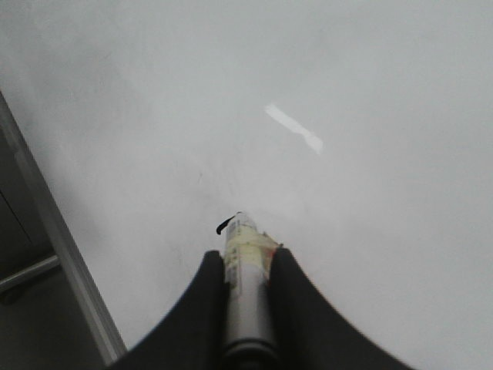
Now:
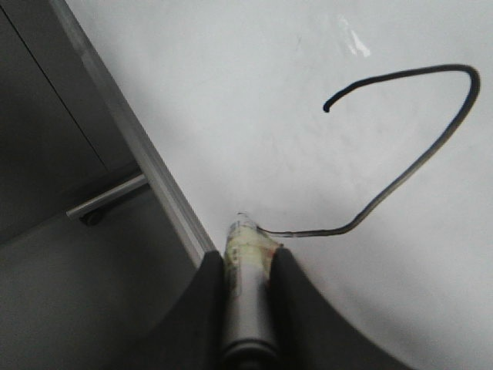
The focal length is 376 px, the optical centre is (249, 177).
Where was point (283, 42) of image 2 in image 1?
[192, 174]
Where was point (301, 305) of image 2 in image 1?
on the gripper
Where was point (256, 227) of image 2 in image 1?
hidden
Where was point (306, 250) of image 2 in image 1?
hidden
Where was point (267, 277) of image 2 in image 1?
on the gripper
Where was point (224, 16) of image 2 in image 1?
[146, 144]
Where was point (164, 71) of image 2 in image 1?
[92, 180]
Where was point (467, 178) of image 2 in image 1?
hidden
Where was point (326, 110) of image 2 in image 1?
[222, 233]
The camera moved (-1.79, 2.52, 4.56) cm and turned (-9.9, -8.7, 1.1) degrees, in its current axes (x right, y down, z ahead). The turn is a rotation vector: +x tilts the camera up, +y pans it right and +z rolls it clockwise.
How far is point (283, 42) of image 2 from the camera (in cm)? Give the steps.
Match in image 1: (192, 174)
Lens distortion: small
Without the rotation = (192, 174) rotated by (9.9, 8.7, -1.1) degrees = (249, 109)
Parallax in y = 109 - 42 = 67 px
Pixels from centre = 109 - 177 = -68 px
Depth = (focal length * move down - pixels from centre * move ahead) / parallax = (376 * 2.52 - (-68) * 4.56) / 67 = (947.52 - (-310.08)) / 67 = 1257.6 / 67 = 18.8 cm
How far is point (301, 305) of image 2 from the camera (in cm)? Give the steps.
Match in image 1: it moves with the camera, so can't triangulate
Estimated depth ~ 8.1 cm
